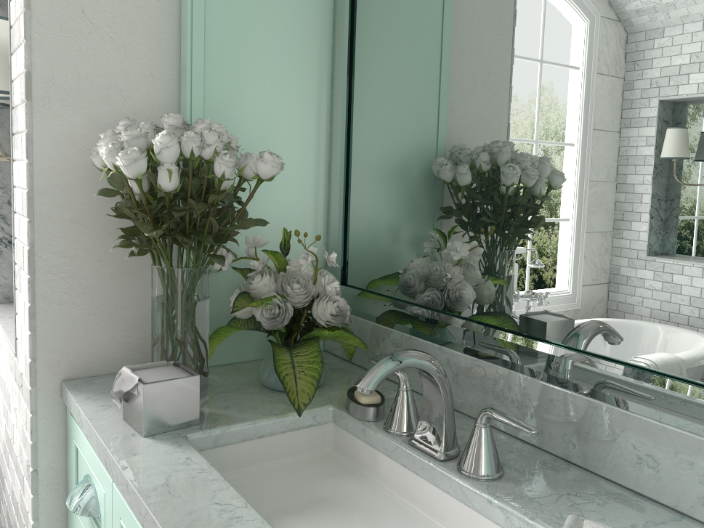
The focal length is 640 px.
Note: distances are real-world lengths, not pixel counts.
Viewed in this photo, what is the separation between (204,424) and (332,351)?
23.8 inches

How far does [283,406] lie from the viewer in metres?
1.45

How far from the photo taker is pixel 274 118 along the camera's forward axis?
1.73 metres

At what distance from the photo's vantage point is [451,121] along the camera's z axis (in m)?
1.44

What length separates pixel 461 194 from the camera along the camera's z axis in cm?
143

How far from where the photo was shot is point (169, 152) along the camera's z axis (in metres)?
1.28

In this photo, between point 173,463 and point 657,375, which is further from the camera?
point 173,463

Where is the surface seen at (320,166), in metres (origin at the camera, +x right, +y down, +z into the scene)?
(-0.09, -0.28, 1.83)

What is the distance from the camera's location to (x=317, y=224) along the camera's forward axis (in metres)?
1.85

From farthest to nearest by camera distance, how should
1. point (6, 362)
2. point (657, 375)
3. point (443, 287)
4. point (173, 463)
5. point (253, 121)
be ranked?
point (6, 362) > point (253, 121) > point (443, 287) > point (173, 463) > point (657, 375)

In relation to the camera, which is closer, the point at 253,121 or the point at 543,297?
the point at 543,297

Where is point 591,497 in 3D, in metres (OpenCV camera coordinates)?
(0.40, 0.39, 1.08)

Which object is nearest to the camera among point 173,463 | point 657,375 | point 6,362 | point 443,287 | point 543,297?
point 657,375

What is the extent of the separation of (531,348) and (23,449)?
130 centimetres

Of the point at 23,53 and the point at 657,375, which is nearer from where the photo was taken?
the point at 657,375

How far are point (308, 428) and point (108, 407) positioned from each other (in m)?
0.44

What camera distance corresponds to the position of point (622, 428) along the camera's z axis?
3.66 feet

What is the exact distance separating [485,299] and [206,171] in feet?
2.15

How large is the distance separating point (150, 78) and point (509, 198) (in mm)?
931

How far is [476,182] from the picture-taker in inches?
54.6

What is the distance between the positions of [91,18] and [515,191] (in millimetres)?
1057

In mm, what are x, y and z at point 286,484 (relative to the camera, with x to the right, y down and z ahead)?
(-133, 447, 1324)

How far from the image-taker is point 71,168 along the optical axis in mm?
1513
